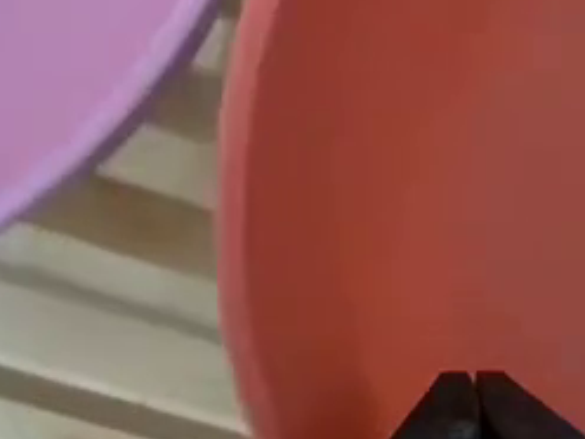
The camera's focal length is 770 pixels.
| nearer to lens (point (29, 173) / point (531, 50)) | point (29, 173) |
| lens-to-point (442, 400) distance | 8.8 cm |
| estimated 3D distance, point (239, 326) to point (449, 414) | 2.5 cm |
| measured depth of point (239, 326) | 8.5 cm |
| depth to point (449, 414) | 8.3 cm |
